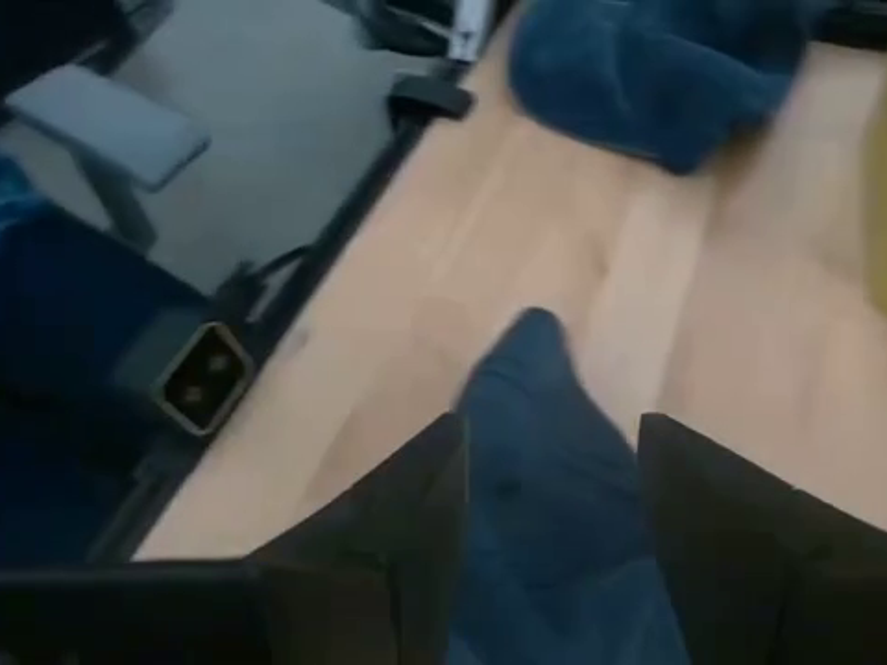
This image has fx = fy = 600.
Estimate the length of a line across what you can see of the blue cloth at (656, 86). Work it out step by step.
Real size ≈ 19.0 cm
Opposite edges: (510, 86), (789, 86)
Size in the image = 789 - 510 = 279 px
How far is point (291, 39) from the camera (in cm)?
181.0
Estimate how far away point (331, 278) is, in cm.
34.5
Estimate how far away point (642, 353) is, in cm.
30.8
